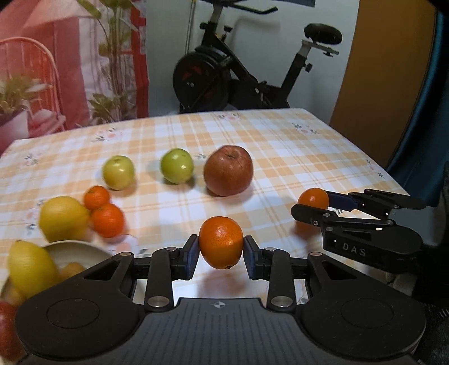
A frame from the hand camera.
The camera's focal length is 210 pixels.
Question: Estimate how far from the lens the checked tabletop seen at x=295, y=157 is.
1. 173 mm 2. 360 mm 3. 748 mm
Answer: 2

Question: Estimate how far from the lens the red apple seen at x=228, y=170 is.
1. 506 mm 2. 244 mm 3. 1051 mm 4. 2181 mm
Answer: 2

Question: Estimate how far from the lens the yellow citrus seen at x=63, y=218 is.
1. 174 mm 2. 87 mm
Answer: 1

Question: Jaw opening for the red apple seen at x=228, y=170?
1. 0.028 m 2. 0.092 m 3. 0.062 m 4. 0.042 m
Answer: 3

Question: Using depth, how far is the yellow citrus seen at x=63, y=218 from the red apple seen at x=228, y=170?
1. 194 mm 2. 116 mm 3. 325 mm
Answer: 1

